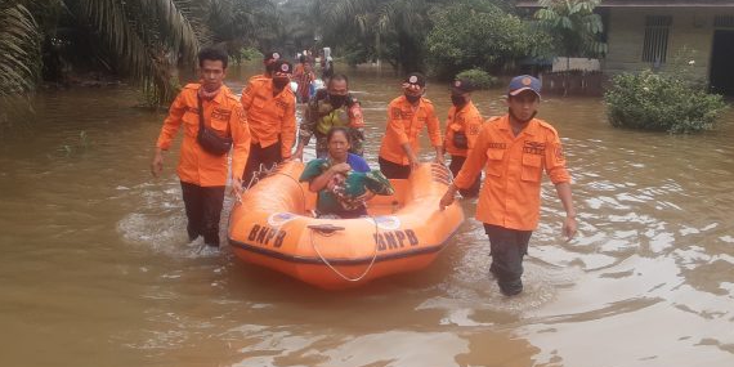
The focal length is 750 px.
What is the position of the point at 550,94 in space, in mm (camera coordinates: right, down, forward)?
(4497, -2181, 18439)

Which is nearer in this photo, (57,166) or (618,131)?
(57,166)

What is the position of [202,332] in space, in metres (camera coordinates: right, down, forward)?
(-0.92, 0.84, 4.17)

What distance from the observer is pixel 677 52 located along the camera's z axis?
17.6m

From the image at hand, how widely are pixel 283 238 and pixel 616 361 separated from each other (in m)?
1.98

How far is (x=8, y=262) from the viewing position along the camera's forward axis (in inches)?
203

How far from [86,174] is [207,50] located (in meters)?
3.95

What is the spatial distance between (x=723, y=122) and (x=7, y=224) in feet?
39.6

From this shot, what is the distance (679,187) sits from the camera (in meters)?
8.24

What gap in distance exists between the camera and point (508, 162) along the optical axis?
4427 millimetres

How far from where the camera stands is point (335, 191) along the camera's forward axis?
17.4ft

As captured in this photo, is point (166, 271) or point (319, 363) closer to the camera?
point (319, 363)

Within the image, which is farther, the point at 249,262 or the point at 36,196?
the point at 36,196

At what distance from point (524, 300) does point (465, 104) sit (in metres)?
2.48

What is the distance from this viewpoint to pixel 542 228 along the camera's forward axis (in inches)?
258

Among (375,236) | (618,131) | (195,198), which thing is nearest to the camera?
(375,236)

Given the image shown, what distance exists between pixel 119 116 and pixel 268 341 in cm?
1054

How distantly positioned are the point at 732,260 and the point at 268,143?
387 cm

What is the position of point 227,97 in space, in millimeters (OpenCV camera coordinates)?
(-972, -600, 5154)

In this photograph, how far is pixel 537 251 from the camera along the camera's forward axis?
585 cm

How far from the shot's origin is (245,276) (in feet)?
16.7

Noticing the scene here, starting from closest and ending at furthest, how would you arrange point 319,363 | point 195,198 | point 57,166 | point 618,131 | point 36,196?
point 319,363 → point 195,198 → point 36,196 → point 57,166 → point 618,131

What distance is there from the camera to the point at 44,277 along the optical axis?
490 cm
